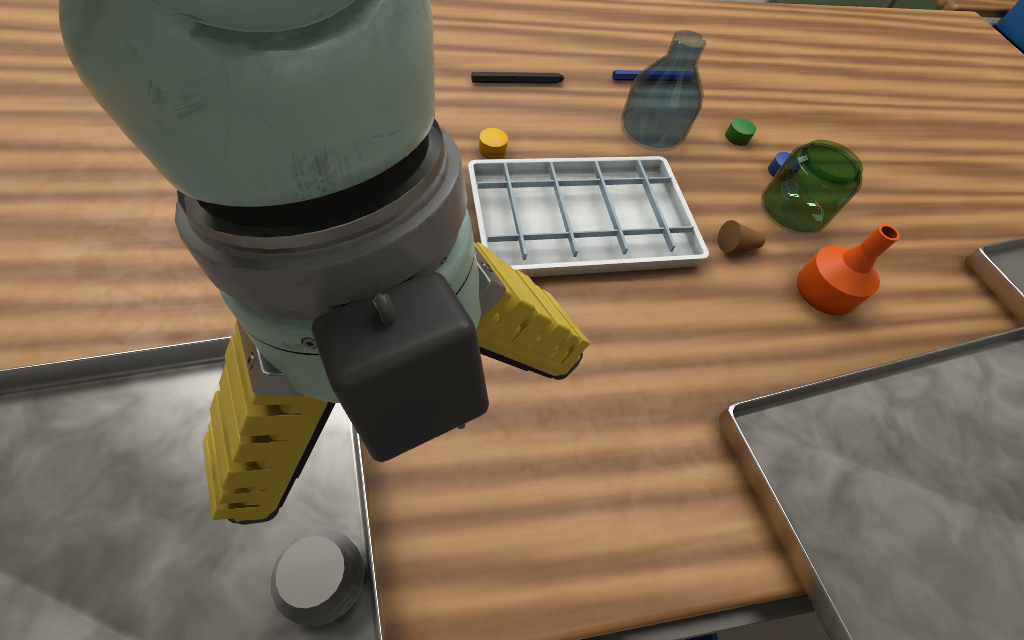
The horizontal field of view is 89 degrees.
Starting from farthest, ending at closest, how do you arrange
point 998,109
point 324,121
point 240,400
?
1. point 998,109
2. point 240,400
3. point 324,121

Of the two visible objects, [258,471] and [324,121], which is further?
[258,471]

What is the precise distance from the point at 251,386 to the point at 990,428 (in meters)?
0.77

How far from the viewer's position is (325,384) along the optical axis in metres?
0.14

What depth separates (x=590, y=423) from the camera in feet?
1.78

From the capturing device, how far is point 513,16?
0.94 m

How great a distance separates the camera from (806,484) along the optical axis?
0.53m

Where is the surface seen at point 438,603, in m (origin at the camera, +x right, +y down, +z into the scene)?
(-0.062, 0.239, 0.439)

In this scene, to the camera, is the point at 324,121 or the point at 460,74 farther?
the point at 460,74

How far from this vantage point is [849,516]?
519 millimetres

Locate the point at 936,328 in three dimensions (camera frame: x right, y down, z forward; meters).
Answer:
(0.546, 0.011, 0.669)

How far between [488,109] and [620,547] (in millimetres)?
632

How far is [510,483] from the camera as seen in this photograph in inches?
19.66

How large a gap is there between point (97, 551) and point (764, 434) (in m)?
0.63

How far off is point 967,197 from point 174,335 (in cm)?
112.6

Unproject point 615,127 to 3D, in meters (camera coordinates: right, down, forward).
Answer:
(0.161, -0.299, 0.808)

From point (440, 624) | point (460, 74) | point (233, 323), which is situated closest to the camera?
point (440, 624)

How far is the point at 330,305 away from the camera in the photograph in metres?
0.12

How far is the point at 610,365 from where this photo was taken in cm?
58.2

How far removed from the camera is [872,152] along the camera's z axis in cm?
85.5

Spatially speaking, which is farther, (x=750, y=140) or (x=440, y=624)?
(x=750, y=140)

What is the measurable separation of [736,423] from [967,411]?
308 millimetres

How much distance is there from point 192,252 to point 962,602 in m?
0.68
